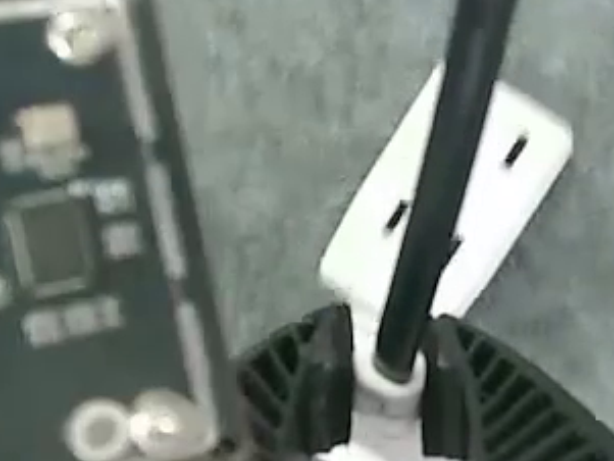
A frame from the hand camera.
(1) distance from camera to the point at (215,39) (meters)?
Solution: approx. 0.204 m
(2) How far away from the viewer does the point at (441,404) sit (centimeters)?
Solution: approx. 11.7 cm
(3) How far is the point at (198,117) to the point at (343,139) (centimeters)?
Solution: approx. 3.2 cm
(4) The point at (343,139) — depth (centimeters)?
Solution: approx. 19.9 cm
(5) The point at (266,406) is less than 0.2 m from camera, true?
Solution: yes
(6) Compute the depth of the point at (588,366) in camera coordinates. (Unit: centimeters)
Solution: approx. 19.1 cm
